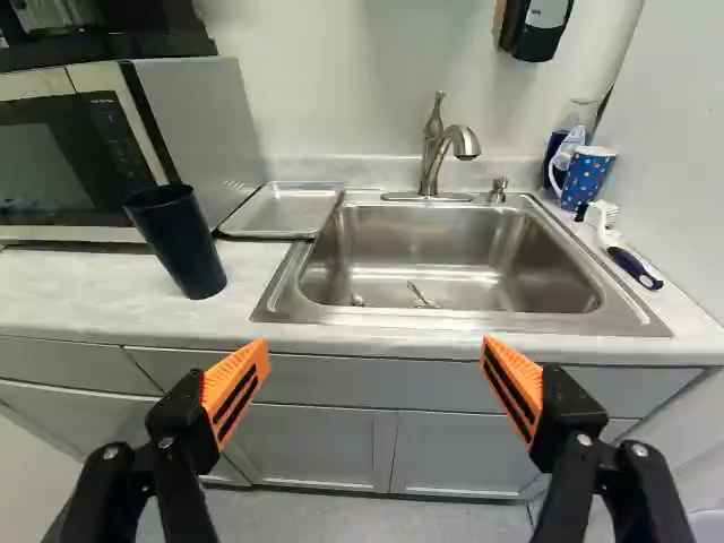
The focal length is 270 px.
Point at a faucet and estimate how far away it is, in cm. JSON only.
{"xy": [433, 153], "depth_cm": 67.0}
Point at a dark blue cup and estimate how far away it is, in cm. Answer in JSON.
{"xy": [180, 240], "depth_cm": 39.2}
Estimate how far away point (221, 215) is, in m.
0.609
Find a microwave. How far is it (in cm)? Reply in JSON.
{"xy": [85, 153], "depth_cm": 43.8}
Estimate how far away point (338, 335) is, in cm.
41.1
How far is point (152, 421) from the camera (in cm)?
10.4
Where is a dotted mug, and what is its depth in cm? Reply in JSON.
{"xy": [585, 174], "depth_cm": 64.6}
